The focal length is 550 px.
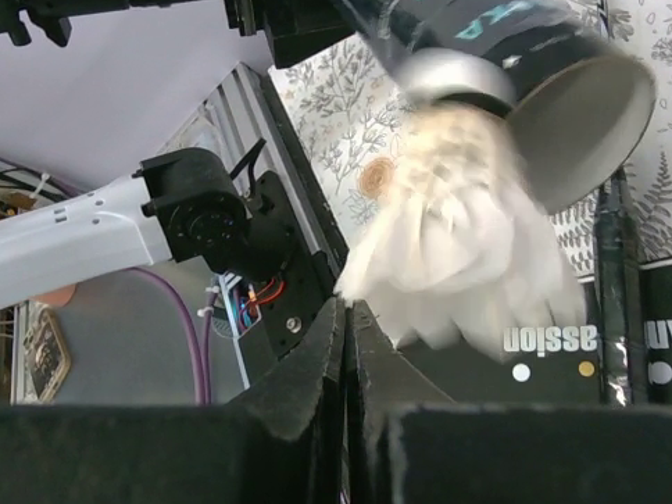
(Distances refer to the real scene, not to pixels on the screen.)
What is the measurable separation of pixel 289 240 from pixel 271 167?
11.6 centimetres

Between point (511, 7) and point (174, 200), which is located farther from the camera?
point (174, 200)

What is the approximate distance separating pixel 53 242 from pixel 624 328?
1.255ft

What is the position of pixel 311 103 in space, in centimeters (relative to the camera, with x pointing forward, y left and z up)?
(58.9, 2.6, 16.2)

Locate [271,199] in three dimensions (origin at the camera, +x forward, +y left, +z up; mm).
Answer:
(568, 67, 55)

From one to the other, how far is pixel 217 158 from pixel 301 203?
0.107 m

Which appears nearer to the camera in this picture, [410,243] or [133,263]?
[410,243]

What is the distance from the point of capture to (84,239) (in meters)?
0.406

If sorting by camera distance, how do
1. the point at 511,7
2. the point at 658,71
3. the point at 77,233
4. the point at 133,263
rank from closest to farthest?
1. the point at 511,7
2. the point at 658,71
3. the point at 77,233
4. the point at 133,263

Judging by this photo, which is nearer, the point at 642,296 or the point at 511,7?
the point at 511,7

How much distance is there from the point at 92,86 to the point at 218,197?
0.362 metres

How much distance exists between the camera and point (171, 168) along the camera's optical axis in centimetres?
44.3

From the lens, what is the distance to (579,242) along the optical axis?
1.167 feet

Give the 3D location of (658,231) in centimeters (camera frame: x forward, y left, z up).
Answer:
(32.7, -19.8, 1.3)

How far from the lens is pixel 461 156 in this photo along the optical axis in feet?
0.522

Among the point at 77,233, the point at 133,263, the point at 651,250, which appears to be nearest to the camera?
the point at 651,250

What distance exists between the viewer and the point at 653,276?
309 millimetres

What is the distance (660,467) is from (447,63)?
6.43 inches

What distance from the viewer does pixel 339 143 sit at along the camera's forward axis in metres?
0.539

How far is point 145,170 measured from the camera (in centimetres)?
43.6

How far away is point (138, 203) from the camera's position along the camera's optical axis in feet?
1.375

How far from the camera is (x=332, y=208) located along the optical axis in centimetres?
51.6

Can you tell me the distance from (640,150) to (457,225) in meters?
0.263
